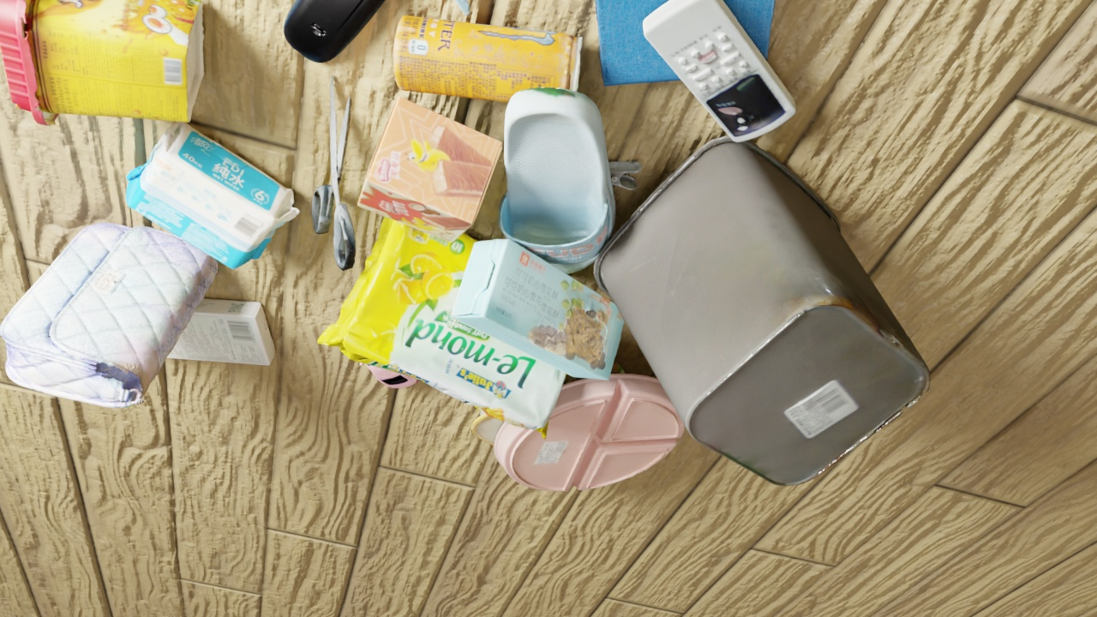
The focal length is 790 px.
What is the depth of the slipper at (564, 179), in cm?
68.5
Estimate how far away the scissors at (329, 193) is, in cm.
71.9
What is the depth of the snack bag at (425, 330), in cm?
78.4
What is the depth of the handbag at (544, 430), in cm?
90.6
